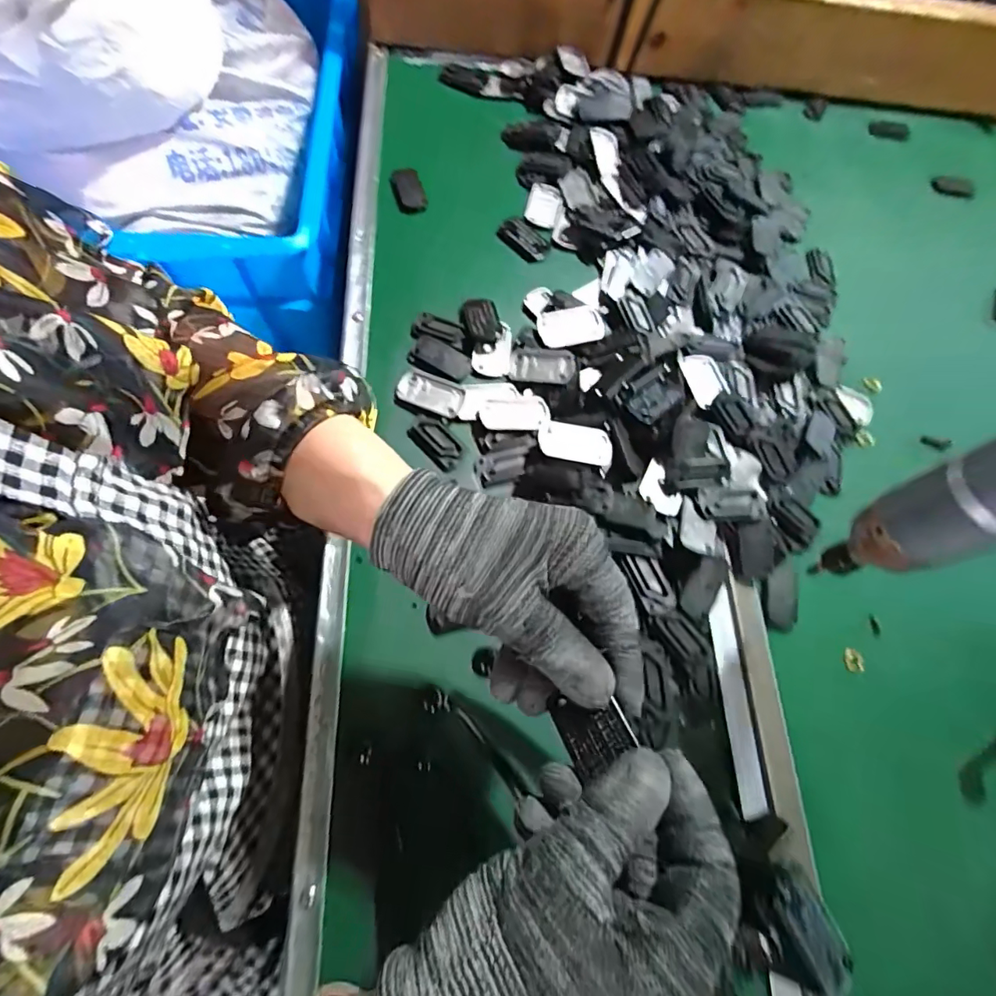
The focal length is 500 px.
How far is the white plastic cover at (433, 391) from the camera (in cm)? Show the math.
Edges: (397, 383), (462, 405)
Physical size ≈ 5.3 cm
Size in pixels = √((462 - 397)² + (405 - 383)²) = 69 px
Distance = focal length × physical size / size in pixels = 500 × 5.3 / 69 = 38.4 cm
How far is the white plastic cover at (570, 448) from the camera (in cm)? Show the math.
Edges: (537, 434), (612, 452)
Physical size ≈ 5.8 cm
Size in pixels = √((612 - 537)² + (452 - 434)²) = 77 px
Distance = focal length × physical size / size in pixels = 500 × 5.8 / 77 = 37.7 cm
